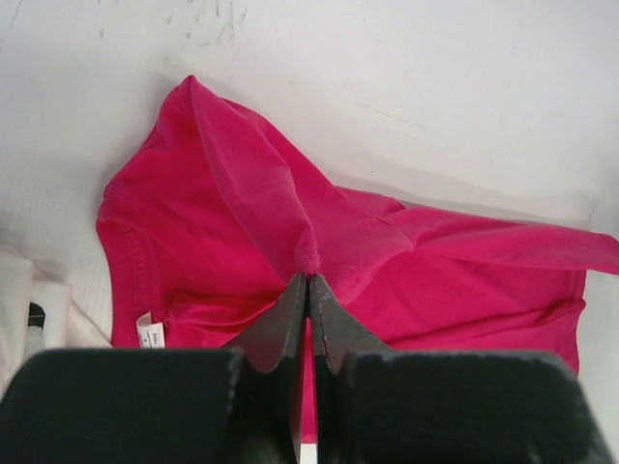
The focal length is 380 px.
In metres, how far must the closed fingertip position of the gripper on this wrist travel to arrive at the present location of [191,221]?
0.18

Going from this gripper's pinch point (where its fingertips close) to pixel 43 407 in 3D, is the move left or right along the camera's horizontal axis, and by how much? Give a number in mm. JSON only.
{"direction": "left", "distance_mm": 20}

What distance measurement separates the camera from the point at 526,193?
472 millimetres

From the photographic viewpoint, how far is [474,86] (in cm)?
41.3

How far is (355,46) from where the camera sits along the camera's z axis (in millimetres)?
346

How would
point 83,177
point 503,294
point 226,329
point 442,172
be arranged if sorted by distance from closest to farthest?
point 83,177 < point 226,329 < point 442,172 < point 503,294

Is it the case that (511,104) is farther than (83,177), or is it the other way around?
(511,104)

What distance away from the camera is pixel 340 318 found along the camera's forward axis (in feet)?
0.32

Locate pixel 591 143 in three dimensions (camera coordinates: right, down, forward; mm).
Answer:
(386, -130, 517)

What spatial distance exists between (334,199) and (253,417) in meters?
0.28

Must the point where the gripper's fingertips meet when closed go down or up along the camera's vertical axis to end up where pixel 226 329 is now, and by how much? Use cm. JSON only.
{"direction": "down", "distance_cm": 5.7}

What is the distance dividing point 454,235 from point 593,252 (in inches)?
9.01

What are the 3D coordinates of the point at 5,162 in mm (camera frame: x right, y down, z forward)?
(-203, -50, 249)

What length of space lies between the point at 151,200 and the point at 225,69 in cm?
12.0

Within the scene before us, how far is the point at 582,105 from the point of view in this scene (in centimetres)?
49.8

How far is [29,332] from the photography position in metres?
0.24

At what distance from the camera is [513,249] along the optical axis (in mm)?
435

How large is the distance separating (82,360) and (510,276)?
50.5 cm

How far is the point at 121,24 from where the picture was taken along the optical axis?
0.27m

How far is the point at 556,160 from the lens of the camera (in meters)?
0.49

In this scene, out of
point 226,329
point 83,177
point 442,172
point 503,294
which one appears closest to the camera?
point 83,177

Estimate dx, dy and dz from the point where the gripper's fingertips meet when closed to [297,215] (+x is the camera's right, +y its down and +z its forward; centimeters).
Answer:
(-0.6, -2.9, 4.1)

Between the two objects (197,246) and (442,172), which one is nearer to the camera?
(197,246)

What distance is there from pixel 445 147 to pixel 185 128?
26.9 centimetres

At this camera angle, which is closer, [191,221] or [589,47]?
[191,221]

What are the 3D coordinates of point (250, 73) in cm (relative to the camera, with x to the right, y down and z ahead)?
(-5.0, -13.4, 30.8)

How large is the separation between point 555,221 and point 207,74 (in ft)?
1.54
